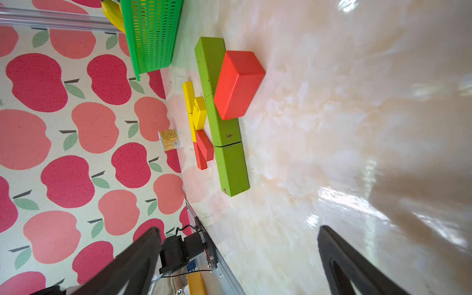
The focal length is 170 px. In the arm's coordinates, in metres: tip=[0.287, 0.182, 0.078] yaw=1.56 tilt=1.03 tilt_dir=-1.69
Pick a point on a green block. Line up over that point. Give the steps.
Green block: at (228, 154)
Where the gripper would land: (317, 193)
Error right in the picture: about -0.106 m
Error up in the picture: about -0.004 m
Picture right, in the arm's axes = (cos(yaw), sin(yaw)) = (cos(1.56), sin(1.56)) = (0.011, 1.000)
Picture up, in the arm's axes = (-sin(yaw), cos(yaw)) = (-1.000, 0.011)
Move = error right * picture right + error up * picture up = -0.106 * (0.011, 1.000) + (-0.004) * (-1.000, 0.011) = (0.003, -0.106) m
Goal = tip + move = (0.287, 0.182) + (0.003, -0.106) = (0.290, 0.076) m
Length of the move = sqrt(0.003^2 + (-0.106)^2) = 0.106 m
Lined up already (within 0.02 m)? 0.106 >= 0.02, so no
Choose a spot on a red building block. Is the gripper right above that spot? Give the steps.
Red building block: at (202, 168)
Where the gripper would land: (317, 193)
Error right in the picture: about -0.259 m
Error up in the picture: about -0.102 m (measured parallel to the ground, though from here the point appears above the landing spot)
Picture right, in the arm's axes = (cos(yaw), sin(yaw)) = (cos(1.56), sin(1.56)) = (0.011, 1.000)
Picture up, in the arm's axes = (-sin(yaw), cos(yaw)) = (-1.000, 0.011)
Move = error right * picture right + error up * picture up = -0.259 * (0.011, 1.000) + (-0.102) * (-1.000, 0.011) = (0.099, -0.260) m
Goal = tip + move = (0.287, 0.182) + (0.099, -0.260) = (0.386, -0.078) m
Length of the move = sqrt(0.099^2 + (-0.260)^2) = 0.278 m
Lined up (within 0.02 m)? 0.278 >= 0.02, so no
